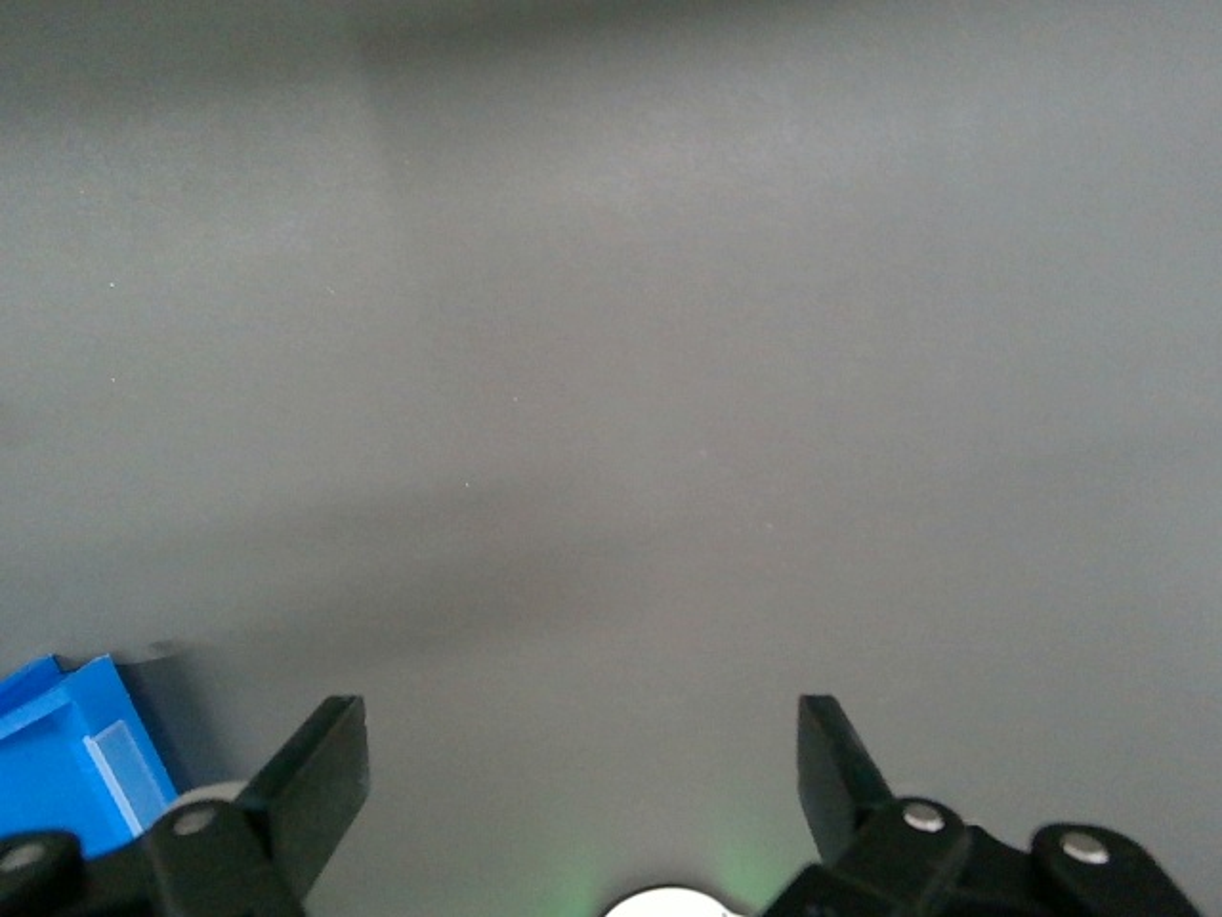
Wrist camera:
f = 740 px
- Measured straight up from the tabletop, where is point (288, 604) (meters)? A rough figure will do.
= 0.00
